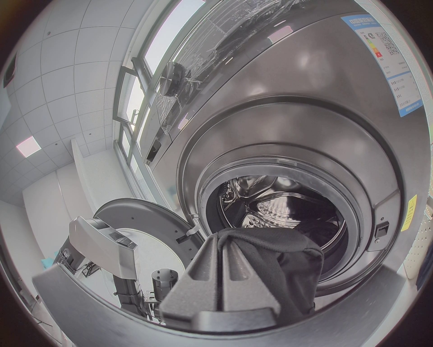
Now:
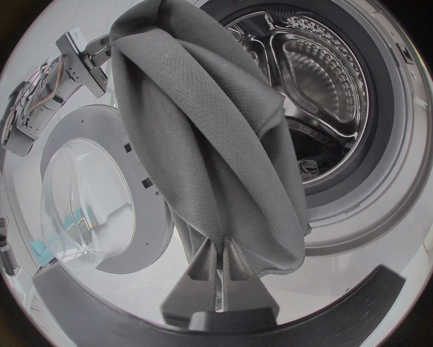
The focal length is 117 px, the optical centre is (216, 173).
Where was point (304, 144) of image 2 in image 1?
[304, 206]
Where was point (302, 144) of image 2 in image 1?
[302, 206]
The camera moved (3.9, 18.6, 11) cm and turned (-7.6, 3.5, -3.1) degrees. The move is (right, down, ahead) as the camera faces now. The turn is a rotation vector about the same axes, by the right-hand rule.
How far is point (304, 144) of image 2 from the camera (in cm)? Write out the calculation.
Match in image 1: (304, 206)
Lens distortion: too large to triangulate
Estimated depth ≈ 31.4 cm
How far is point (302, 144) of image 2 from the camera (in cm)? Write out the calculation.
Match in image 1: (302, 206)
Lens distortion: too large to triangulate
Estimated depth ≈ 32.0 cm
